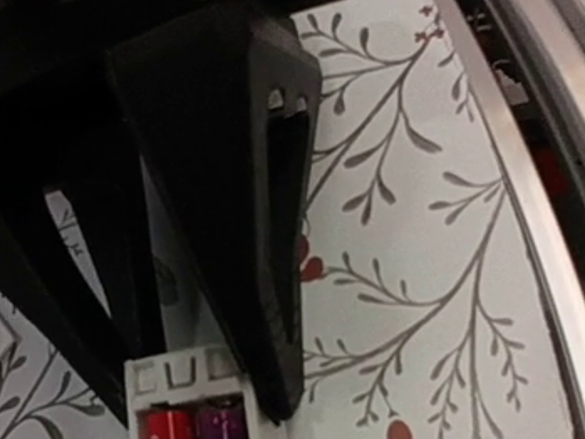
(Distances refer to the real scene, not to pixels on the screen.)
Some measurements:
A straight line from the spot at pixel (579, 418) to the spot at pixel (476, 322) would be 3.2cm long.
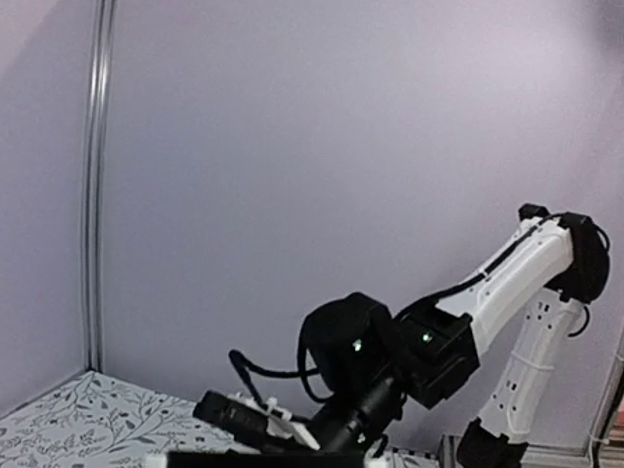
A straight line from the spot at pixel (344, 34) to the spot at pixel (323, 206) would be 29.3cm long.
